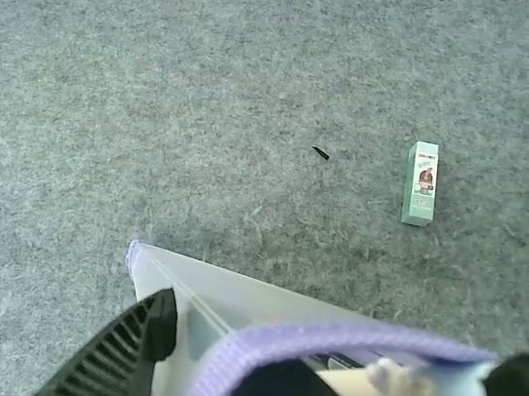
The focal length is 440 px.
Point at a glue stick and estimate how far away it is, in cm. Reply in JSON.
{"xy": [421, 183], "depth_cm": 27.9}
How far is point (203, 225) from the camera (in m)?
0.274
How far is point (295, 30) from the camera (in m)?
0.281
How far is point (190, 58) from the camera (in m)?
0.277
